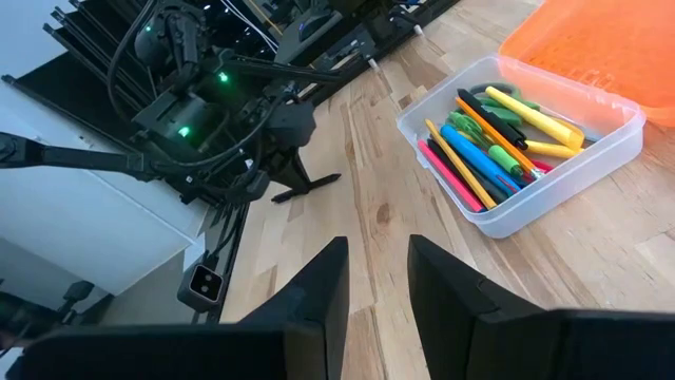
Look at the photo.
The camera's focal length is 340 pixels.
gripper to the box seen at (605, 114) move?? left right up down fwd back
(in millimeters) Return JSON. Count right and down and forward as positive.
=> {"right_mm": 180, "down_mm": -21, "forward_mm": 157}
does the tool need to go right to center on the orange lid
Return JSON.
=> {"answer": true}
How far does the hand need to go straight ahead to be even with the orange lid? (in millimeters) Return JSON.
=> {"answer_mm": 260}
